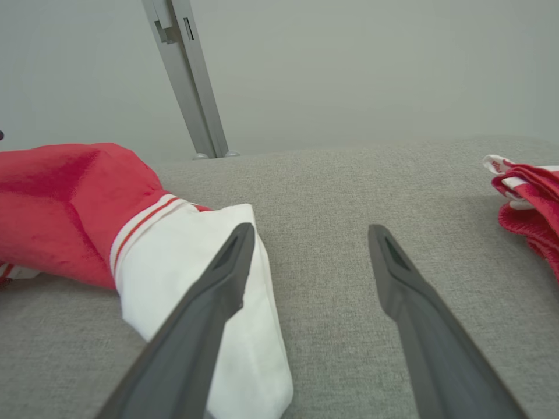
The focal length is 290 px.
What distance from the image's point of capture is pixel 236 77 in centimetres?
57.5

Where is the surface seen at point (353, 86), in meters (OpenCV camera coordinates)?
(0.151, -0.251, 0.574)

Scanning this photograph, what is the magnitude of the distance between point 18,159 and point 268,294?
0.188 m

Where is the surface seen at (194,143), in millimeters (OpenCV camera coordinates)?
(-191, -150, 668)

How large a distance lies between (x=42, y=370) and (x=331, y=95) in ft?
1.918

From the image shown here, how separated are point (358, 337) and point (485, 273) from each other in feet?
0.309

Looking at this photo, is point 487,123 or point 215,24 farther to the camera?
point 487,123

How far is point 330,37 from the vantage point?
0.524 m

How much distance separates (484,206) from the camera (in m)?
0.221

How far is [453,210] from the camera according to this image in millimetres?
220

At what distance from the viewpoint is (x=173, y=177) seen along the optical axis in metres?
0.329

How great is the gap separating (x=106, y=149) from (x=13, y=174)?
0.060 m

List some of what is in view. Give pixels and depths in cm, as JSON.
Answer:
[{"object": "white sleeve", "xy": [190, 262], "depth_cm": 15.8}]

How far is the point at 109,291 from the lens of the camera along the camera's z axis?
0.199m

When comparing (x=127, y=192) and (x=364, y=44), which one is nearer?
(x=127, y=192)

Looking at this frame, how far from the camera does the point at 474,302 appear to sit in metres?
0.158

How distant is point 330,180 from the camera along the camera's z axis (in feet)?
0.917

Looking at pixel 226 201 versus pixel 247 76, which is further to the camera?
pixel 247 76
